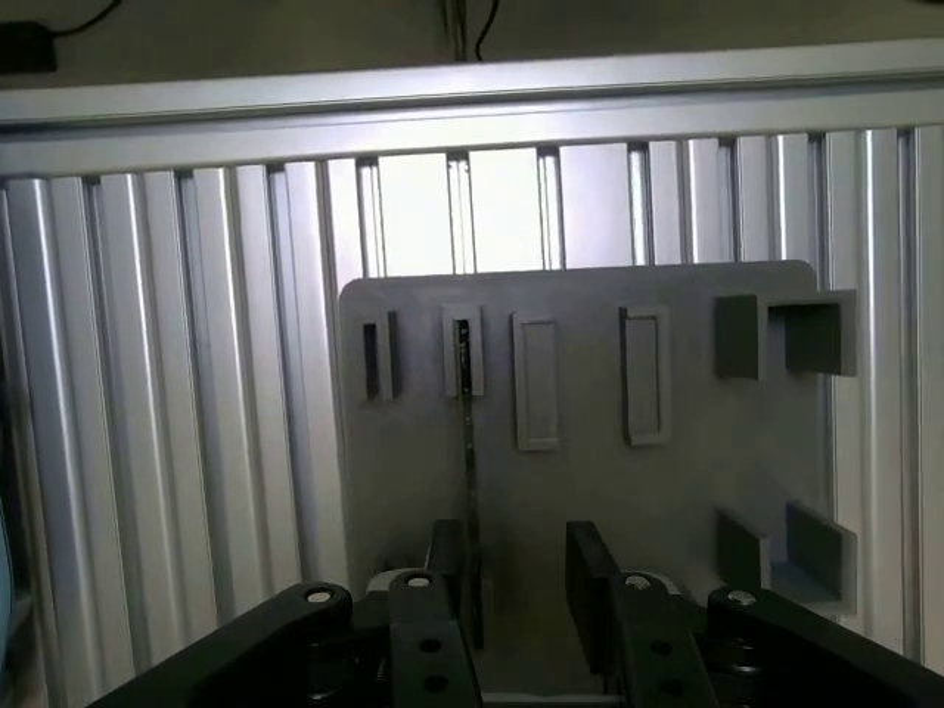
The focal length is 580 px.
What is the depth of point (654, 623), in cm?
9.1
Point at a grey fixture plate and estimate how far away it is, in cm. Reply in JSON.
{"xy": [646, 463], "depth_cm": 25.4}
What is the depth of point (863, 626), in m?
0.268
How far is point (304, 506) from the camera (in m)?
0.262
